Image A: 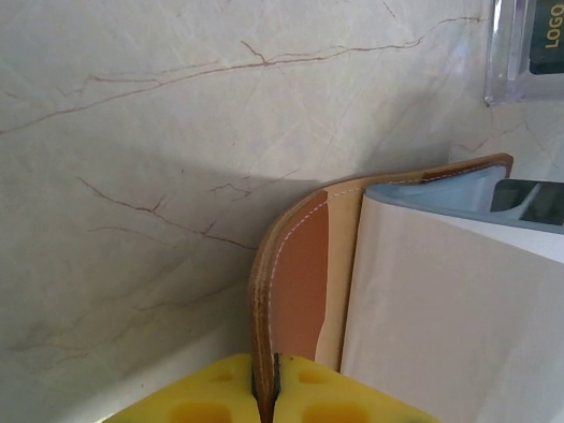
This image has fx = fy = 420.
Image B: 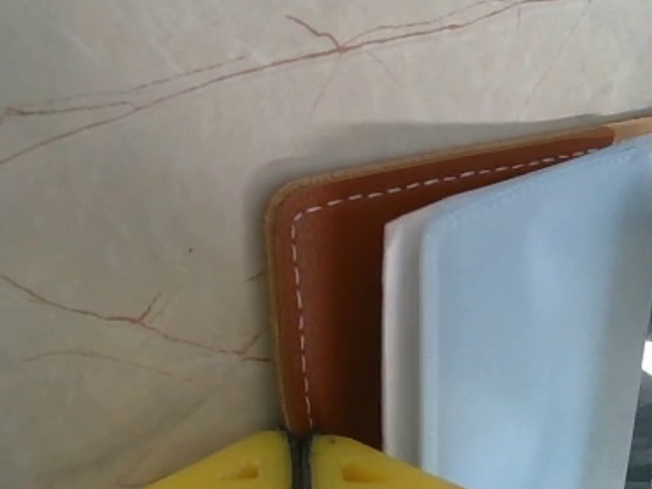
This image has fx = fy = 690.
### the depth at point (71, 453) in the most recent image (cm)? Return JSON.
{"estimate_cm": 8.0}

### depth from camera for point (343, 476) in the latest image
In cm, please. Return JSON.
{"estimate_cm": 7.9}

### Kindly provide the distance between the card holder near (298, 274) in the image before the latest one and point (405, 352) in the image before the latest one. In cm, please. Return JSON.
{"estimate_cm": 4.2}

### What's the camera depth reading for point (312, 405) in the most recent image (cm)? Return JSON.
{"estimate_cm": 8.9}

